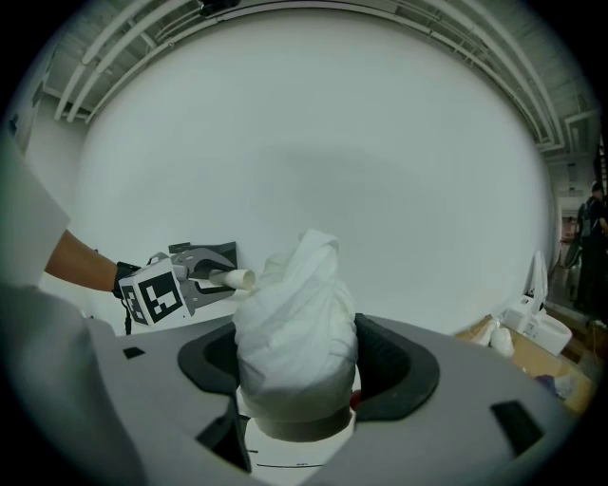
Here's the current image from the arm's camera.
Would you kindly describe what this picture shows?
A fisheye view shows a gripper holding a crumpled white bundle in front of a white wall, while a second gripper with a black-and-white marker holds a pale cylindrical object on the left.
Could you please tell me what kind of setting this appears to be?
An indoor room with white walls
Is distance camera to the point at [351, 135] smaller than 20 inches?
yes
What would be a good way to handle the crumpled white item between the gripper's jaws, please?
Grip it gently but securely
Find the depth of the point at [295, 322].
3.1 inches
Which is nearer to us in this shot, the tube at [234, 277] or the point at [285, 186]?
the tube at [234, 277]
